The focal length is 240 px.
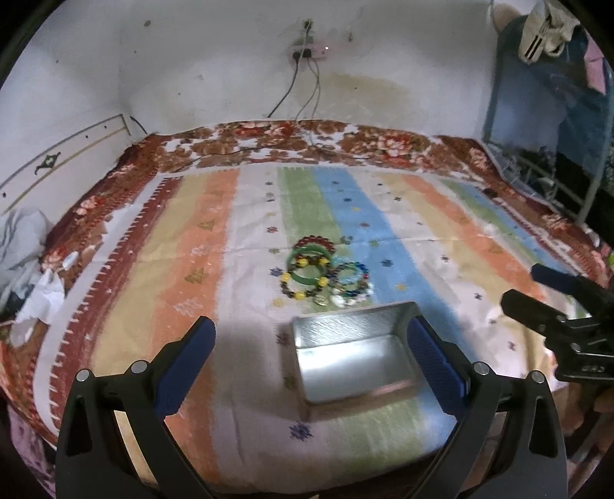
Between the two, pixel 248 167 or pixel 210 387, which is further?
pixel 248 167

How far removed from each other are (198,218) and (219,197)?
4.00 inches

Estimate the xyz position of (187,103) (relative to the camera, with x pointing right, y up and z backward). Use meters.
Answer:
(-0.617, 0.746, -0.876)

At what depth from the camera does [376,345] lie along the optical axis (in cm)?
27.1

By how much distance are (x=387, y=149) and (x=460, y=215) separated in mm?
518

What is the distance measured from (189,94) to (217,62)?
0.21 m

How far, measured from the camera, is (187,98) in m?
0.86

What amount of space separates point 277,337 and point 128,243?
0.38 m

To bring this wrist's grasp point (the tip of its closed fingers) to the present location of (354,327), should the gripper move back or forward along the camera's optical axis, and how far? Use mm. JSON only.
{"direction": "forward", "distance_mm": 124}

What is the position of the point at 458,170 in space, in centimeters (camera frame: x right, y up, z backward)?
(73.8, 41.8, -96.1)

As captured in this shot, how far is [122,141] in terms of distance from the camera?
779mm

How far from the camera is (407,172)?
2.671 ft

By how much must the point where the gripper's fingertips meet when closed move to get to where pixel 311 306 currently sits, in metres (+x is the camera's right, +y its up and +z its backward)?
(0.000, -0.038, -0.192)

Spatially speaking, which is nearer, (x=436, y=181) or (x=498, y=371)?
(x=498, y=371)

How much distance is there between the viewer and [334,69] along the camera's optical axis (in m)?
0.87

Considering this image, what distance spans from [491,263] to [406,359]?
13.74 inches

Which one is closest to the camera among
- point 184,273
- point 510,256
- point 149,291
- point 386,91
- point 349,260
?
point 149,291

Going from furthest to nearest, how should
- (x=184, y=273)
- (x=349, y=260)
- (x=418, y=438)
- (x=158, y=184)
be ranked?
(x=158, y=184), (x=349, y=260), (x=184, y=273), (x=418, y=438)

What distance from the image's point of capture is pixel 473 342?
0.27 metres

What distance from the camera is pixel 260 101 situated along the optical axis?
0.95 m

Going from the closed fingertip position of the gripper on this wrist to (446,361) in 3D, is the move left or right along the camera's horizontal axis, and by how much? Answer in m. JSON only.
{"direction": "right", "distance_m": 0.050}

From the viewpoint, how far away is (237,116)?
3.217ft

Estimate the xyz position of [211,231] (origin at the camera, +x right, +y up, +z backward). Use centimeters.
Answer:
(-19.7, 4.4, -43.4)

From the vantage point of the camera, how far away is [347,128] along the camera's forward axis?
99.7 centimetres

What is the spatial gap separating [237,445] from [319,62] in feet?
4.22

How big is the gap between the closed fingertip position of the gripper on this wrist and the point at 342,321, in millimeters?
123

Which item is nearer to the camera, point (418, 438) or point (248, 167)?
point (418, 438)
